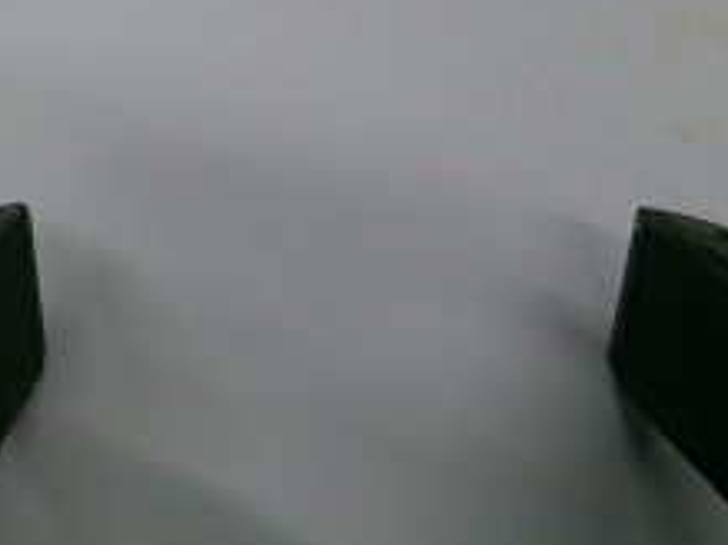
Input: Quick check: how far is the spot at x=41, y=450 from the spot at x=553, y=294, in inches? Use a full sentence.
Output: The distance from the spot at x=41, y=450 to the spot at x=553, y=294 is 3.0in.
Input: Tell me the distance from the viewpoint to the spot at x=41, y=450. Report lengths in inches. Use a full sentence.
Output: From the lens, the spot at x=41, y=450 is about 3.7in away.
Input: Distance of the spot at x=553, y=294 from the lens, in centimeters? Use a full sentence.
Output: From where the picture was taken, the spot at x=553, y=294 is about 11.2cm away.
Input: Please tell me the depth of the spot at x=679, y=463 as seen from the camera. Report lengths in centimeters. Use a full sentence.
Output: The camera is separated from the spot at x=679, y=463 by 10.4cm.
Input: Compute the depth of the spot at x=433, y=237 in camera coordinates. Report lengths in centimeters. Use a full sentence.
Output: From the lens, the spot at x=433, y=237 is about 11.3cm away.
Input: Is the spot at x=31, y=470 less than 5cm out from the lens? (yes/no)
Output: No.
